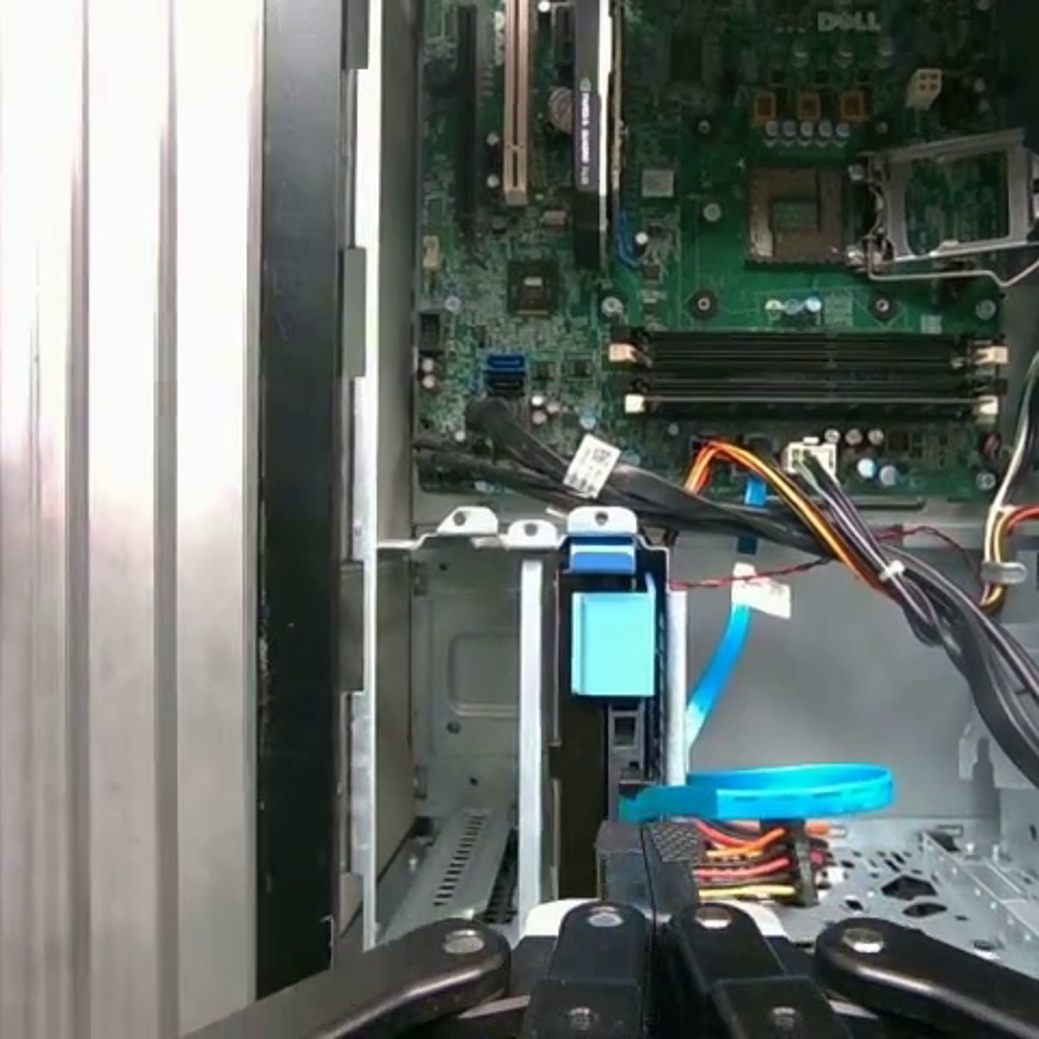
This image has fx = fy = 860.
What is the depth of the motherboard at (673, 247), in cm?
34.8
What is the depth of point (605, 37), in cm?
29.0
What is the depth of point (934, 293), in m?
0.358
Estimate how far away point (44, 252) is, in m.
0.382
